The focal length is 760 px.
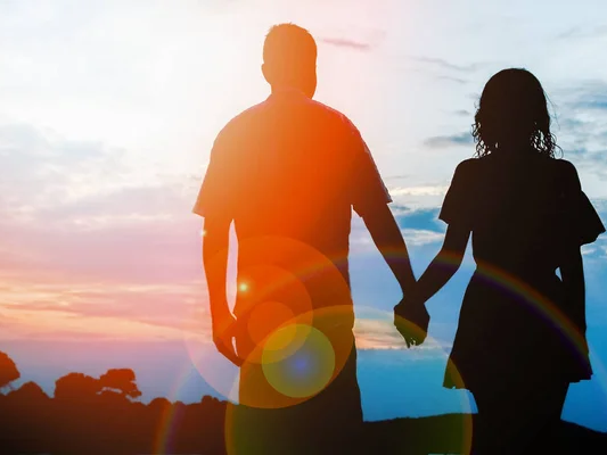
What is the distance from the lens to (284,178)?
4.93m

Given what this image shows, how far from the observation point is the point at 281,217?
15.8ft

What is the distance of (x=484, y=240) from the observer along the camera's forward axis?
523 cm

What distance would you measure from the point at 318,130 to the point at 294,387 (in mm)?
1682

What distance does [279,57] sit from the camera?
524 centimetres

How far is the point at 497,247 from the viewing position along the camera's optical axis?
203 inches

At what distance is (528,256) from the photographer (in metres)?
5.10

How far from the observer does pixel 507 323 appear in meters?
5.13

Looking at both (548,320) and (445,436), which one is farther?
(445,436)

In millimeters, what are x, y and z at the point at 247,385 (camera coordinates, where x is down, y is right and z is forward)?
(1009, -357, 4858)

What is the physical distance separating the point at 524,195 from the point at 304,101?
5.34 ft

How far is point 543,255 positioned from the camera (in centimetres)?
511

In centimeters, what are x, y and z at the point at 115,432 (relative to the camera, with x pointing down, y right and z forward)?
(290, -266, 1070)

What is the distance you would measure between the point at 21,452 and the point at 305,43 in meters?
7.63

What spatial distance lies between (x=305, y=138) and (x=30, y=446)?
25.0 ft

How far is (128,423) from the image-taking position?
35.5ft

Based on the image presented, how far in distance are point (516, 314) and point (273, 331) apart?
164cm

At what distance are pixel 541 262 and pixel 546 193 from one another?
0.48m

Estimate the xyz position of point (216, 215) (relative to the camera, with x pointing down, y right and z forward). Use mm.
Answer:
(-83, -598, 5245)

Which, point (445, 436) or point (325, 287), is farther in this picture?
point (445, 436)

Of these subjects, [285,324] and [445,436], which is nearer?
[285,324]
